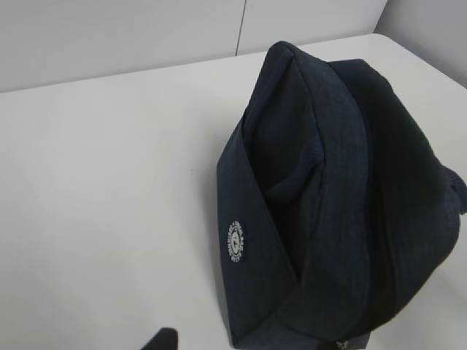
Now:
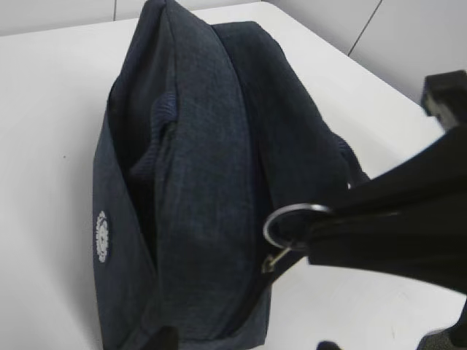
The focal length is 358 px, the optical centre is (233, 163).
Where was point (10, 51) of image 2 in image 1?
[155, 82]
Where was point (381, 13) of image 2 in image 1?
out of view
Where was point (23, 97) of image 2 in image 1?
[163, 119]
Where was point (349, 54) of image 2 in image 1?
out of view
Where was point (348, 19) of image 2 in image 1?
out of view
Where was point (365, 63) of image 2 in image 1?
out of view
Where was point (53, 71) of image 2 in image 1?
[186, 98]
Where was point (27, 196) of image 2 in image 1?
[162, 199]
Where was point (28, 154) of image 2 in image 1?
[164, 166]
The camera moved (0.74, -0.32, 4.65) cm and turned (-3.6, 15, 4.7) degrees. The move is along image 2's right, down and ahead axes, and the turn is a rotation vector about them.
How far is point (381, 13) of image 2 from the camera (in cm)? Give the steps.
Same point in image 1: out of view, so can't triangulate
Estimated depth ~ 65.2 cm
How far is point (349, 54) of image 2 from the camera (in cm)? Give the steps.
Same point in image 1: out of view, so can't triangulate
Estimated depth ~ 73.3 cm
